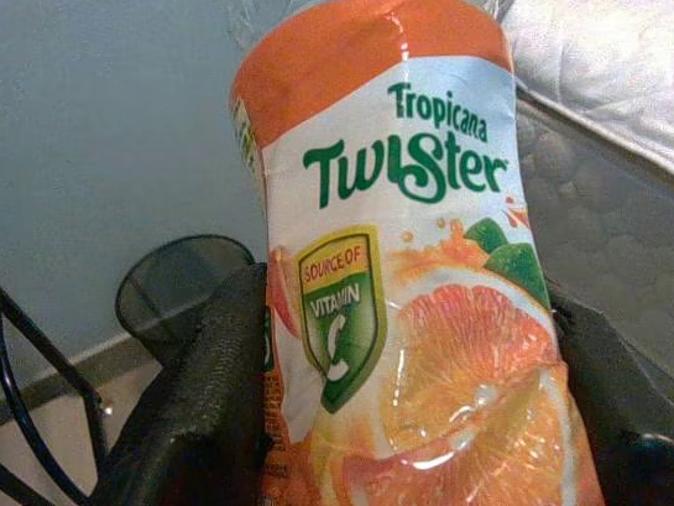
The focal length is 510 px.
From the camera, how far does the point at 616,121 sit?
1.843 feet

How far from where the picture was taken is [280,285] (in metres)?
0.07

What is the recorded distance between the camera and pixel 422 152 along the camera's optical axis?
0.07 meters

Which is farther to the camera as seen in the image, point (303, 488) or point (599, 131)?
point (599, 131)

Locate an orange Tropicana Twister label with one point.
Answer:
[406,283]

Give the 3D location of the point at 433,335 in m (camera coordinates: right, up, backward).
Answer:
(0.012, -0.010, -0.063)

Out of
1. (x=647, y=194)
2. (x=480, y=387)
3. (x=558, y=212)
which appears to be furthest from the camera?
(x=558, y=212)

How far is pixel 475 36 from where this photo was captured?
7.6 centimetres

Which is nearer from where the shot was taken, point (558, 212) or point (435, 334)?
point (435, 334)

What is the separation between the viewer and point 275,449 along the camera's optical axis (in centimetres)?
7.0

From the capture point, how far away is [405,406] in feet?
0.20

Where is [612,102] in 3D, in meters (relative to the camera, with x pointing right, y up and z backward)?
(0.318, 0.174, -0.569)

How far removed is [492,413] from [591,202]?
2.105ft

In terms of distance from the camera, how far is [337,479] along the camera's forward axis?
0.06 metres

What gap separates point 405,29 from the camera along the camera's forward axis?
0.07m

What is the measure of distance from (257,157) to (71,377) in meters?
1.03

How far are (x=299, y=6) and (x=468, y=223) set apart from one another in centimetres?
4.5

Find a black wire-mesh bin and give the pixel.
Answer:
(178,286)

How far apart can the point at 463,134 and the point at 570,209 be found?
0.66 m
